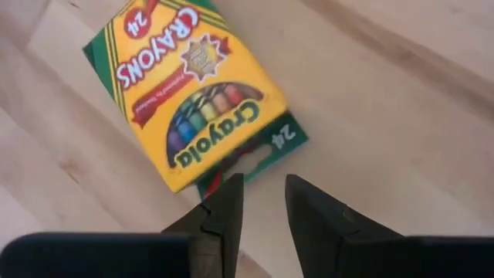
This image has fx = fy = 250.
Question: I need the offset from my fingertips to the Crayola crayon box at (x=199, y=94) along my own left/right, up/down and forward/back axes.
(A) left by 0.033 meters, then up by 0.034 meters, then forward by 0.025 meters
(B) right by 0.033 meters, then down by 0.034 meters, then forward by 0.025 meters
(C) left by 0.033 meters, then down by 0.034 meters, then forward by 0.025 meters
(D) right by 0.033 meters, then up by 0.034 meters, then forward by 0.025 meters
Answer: (A)

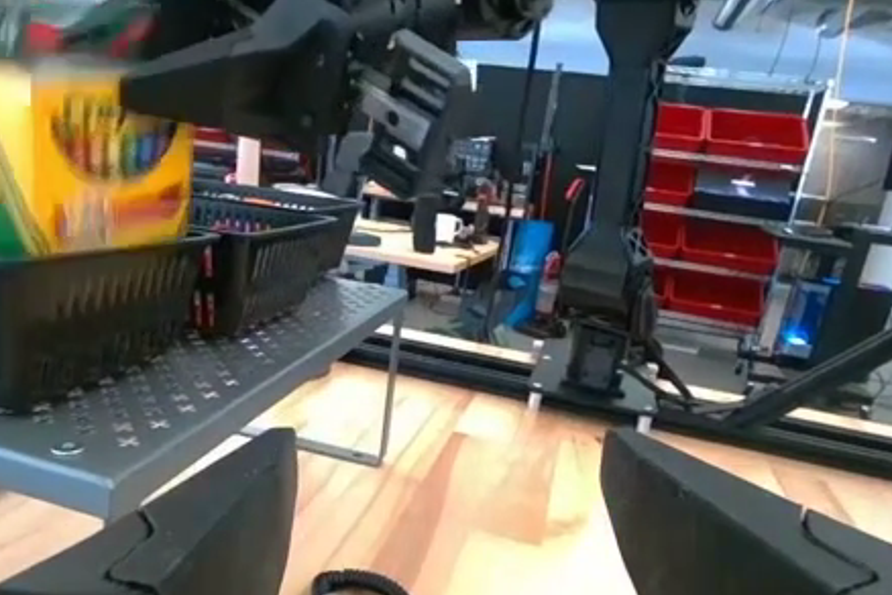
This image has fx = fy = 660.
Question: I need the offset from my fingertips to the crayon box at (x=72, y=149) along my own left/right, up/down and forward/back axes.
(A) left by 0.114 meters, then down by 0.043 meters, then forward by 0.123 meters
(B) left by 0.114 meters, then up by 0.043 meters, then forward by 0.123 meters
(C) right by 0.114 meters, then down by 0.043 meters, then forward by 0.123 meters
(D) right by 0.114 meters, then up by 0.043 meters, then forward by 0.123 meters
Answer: (B)

